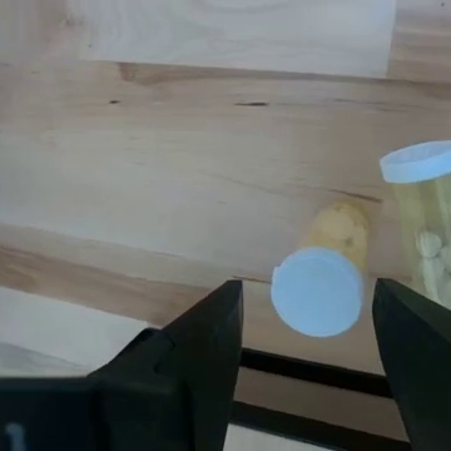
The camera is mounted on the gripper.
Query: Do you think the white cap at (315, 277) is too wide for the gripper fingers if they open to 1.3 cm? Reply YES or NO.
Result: YES
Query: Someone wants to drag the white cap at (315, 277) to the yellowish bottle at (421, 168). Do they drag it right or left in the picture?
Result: right
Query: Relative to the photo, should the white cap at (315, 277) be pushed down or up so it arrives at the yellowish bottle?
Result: up
